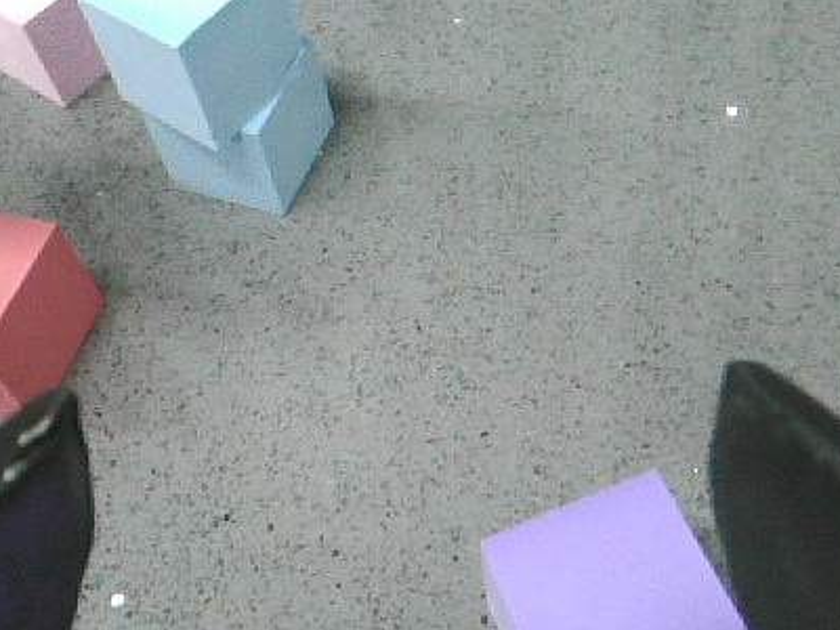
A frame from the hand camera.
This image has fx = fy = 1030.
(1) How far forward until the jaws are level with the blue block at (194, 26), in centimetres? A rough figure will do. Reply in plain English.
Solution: In the pointing direction, the distance still to close between the jaws and the blue block at (194, 26) is 29 centimetres.
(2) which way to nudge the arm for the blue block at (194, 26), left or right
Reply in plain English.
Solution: The blue block at (194, 26) lies to the gripper's left.
